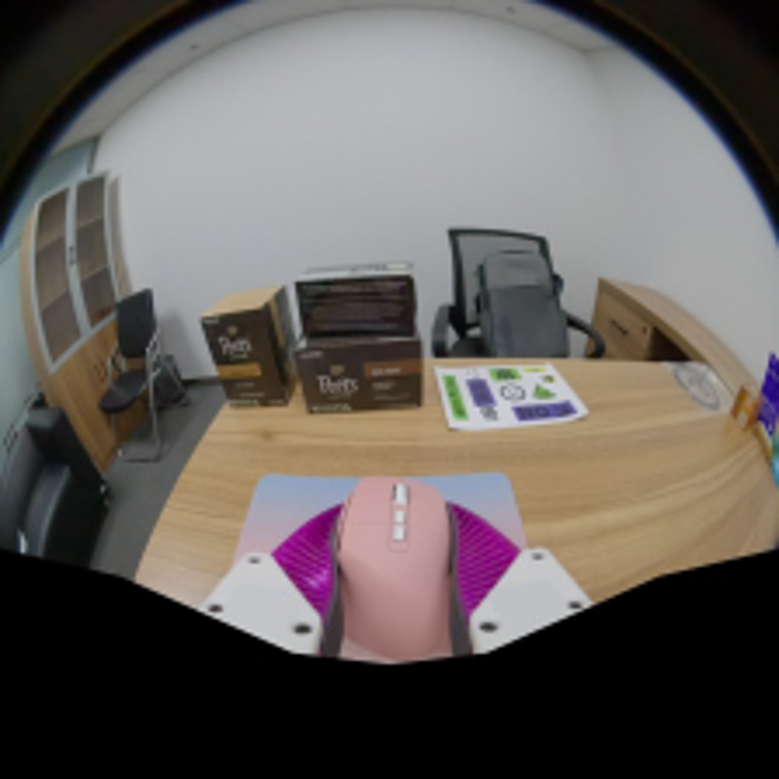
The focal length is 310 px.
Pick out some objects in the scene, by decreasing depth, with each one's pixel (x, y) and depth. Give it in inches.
- black backpack: [168, 387]; 66.3 in
- black office chair: [506, 304]; 37.4 in
- black backpack: [519, 311]; 37.3 in
- white sticker sheet: [502, 394]; 15.9 in
- dark brown coffee box: [335, 373]; 14.1 in
- dark brown coffee box: [248, 335]; 13.7 in
- dark brown coffee box: [370, 297]; 12.8 in
- blue pink mouse pad: [279, 506]; 10.8 in

